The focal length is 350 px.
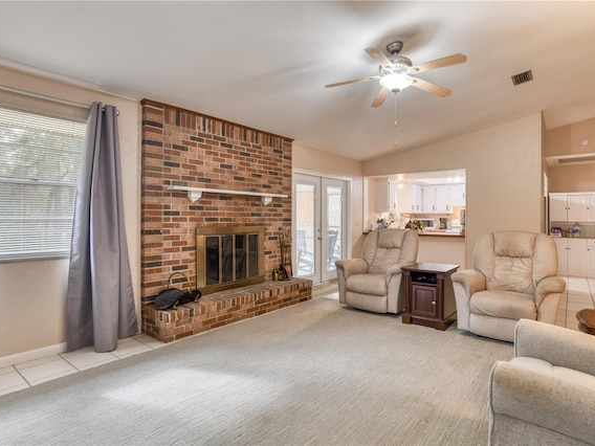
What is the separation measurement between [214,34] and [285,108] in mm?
1713

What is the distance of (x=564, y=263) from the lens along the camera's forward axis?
785cm

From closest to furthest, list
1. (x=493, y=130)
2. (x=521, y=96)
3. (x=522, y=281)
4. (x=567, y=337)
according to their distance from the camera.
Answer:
(x=567, y=337)
(x=522, y=281)
(x=521, y=96)
(x=493, y=130)

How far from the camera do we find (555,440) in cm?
145

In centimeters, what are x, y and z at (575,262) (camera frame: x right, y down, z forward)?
(616, 87, 772)

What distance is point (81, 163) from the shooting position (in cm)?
335

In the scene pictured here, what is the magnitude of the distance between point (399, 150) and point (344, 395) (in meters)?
5.47

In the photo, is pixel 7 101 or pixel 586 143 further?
pixel 586 143

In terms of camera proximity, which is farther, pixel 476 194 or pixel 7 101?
pixel 476 194

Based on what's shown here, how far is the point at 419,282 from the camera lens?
415cm

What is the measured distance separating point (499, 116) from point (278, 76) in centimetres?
407

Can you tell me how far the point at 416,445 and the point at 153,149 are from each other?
358 cm

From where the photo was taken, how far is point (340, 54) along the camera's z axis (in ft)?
10.3

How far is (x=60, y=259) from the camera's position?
3311 millimetres

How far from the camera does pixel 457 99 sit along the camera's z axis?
183 inches

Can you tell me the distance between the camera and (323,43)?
294 centimetres

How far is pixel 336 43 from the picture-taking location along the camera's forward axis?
2.96 metres

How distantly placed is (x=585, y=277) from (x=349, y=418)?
7.98 metres

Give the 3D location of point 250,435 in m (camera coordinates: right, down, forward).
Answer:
(-0.27, 1.23, 2.05)

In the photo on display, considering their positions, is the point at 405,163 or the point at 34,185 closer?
the point at 34,185

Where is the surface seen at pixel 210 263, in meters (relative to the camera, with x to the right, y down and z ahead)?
(-1.09, 0.50, 4.42)

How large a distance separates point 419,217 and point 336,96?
6.95 metres

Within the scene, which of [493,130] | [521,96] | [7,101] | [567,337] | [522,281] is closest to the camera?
[567,337]
